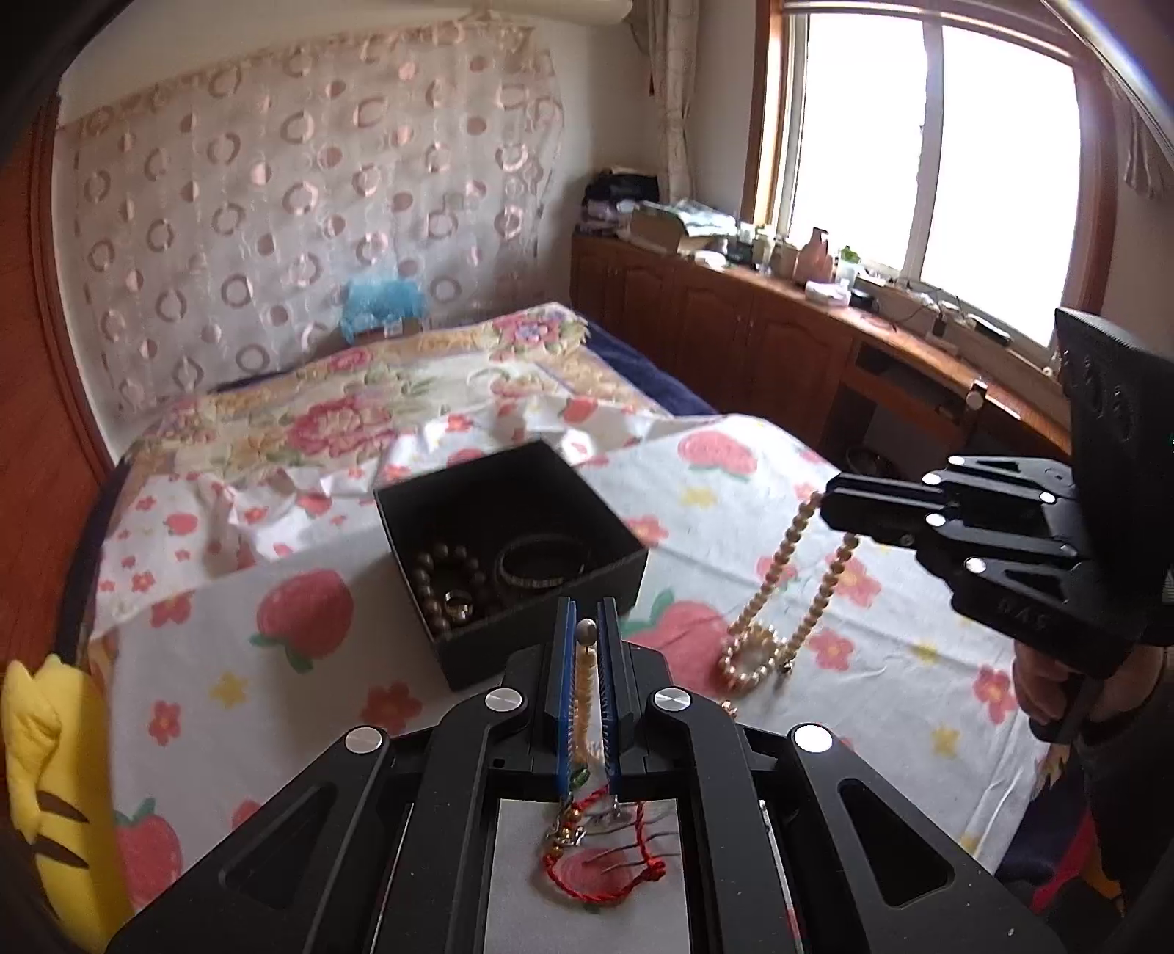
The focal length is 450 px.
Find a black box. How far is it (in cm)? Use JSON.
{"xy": [478, 654], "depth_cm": 21.5}
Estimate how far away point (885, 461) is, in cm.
142.0
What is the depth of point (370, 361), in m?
1.142
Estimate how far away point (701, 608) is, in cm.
28.5
